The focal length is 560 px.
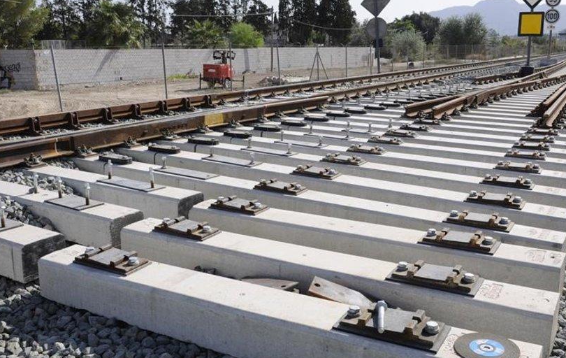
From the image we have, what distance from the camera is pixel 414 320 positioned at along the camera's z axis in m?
2.64

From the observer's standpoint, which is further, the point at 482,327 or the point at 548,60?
the point at 548,60

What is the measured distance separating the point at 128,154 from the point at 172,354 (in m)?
4.42

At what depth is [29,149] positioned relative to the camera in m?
6.44

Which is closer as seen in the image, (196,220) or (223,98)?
(196,220)

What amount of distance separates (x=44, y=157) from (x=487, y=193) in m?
4.82

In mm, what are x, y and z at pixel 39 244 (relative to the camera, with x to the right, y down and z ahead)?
(-1597, 427, 3694)

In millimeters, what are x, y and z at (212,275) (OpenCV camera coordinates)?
(-425, 581, 3409)

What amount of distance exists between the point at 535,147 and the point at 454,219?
378 cm

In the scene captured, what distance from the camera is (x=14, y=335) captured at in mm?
3185

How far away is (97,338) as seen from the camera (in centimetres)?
309

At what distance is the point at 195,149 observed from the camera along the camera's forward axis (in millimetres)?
7083

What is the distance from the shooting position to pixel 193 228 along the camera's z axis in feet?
12.5

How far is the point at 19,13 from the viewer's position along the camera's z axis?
50261 mm

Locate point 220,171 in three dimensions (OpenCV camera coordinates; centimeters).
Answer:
(-67, -8, 603)

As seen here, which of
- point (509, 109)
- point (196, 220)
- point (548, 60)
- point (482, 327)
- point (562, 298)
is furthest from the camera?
point (548, 60)

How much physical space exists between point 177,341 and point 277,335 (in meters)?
0.64

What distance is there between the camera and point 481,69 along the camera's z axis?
32.3 metres

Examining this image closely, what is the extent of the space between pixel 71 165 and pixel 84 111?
3558mm

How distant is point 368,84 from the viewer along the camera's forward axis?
19264 millimetres

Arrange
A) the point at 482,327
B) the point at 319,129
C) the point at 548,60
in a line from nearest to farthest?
the point at 482,327
the point at 319,129
the point at 548,60

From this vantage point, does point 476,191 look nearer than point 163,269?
No

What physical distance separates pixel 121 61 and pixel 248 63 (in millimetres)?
11478
